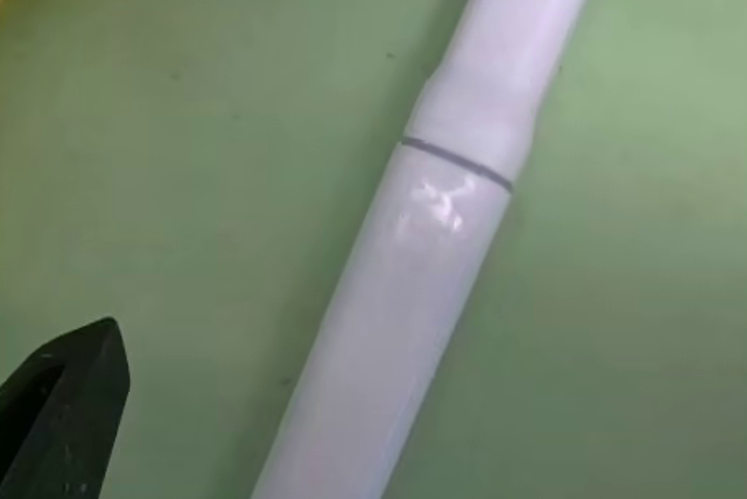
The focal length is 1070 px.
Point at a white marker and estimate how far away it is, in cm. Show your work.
Pixel: (461, 155)
Edges: (291, 398), (402, 446)
Apparent span = √((402 − 291)² + (446 − 398)²) = 121 px
Physical span ≈ 1.7 cm
Depth = focal length × physical span ÷ apparent span = 1070 × 1.7 ÷ 121 = 15.0 cm
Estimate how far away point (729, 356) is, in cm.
16.0
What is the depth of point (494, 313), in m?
0.160
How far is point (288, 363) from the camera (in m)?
0.161
